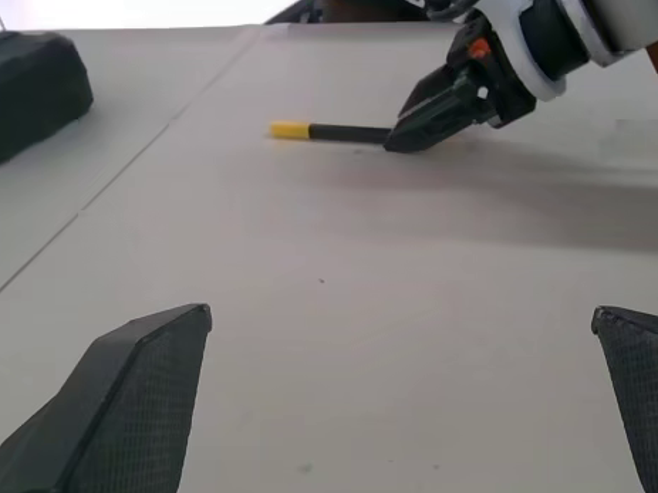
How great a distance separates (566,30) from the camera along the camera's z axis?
31.0 cm

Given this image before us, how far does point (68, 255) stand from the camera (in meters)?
0.325

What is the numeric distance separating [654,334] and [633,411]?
15 millimetres

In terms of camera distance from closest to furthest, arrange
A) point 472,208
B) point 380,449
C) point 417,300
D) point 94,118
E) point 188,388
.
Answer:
point 188,388, point 380,449, point 417,300, point 472,208, point 94,118

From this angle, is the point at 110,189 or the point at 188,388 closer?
the point at 188,388

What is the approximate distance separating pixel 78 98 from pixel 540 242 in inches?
15.67

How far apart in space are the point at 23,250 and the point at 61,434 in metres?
0.309

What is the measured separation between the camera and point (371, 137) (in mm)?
403

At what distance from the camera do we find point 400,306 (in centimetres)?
26.2

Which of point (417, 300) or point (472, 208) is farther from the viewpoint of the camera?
point (472, 208)

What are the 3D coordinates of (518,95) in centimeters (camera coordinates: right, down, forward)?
(11.3, -9.0, 33.6)

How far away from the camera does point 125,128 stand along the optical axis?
0.472 metres

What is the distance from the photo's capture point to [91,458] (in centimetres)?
6.1

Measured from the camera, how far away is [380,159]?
384mm

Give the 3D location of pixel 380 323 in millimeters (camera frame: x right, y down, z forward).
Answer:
(23, 35, 254)

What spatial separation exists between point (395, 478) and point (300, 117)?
32.5cm

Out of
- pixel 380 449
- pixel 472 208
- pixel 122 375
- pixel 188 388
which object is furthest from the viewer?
pixel 472 208

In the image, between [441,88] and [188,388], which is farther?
[441,88]

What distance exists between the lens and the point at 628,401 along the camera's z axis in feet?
0.290

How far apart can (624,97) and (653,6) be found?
0.167m

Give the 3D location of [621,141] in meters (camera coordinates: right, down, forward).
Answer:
(0.201, -0.073, 0.382)

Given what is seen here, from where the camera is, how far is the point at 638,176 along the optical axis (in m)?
0.343

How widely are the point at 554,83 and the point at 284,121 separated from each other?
8.13 inches
